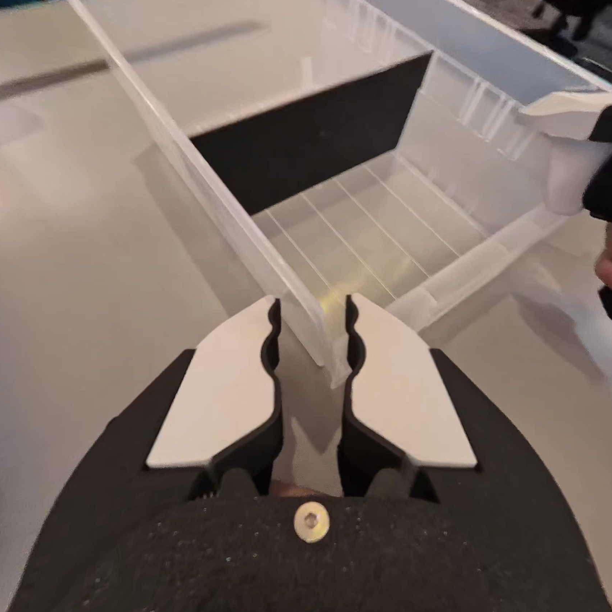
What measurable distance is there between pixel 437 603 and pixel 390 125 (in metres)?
0.29

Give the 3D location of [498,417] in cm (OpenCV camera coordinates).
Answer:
(4.7, 2.8, 6.8)

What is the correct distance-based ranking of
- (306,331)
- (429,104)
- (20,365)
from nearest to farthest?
(306,331) → (20,365) → (429,104)

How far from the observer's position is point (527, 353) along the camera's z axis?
7.65 inches

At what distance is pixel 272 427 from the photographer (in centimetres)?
6.9

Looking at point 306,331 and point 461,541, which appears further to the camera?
point 306,331

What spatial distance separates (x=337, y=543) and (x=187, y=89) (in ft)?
1.12

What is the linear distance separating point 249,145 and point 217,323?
11.5 cm

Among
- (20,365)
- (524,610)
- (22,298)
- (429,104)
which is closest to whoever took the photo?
(524,610)

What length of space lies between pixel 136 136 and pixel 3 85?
15.9 centimetres

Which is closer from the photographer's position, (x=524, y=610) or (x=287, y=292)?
(x=524, y=610)

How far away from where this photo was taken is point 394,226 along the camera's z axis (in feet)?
0.79

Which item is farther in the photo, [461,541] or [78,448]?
[78,448]

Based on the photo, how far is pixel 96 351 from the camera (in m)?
0.19

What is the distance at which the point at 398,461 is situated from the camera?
61mm

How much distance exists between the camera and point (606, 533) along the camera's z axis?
0.483 feet

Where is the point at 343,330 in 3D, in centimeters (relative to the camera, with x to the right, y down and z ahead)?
(2.6, 1.7, 19.5)

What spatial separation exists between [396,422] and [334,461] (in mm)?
112

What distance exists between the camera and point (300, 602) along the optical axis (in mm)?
39

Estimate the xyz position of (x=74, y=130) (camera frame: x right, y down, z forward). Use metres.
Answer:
(-0.213, -0.160, 0.285)

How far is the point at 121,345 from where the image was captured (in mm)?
191

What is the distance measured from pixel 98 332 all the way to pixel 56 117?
9.43 inches

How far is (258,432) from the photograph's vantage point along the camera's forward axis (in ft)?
0.22
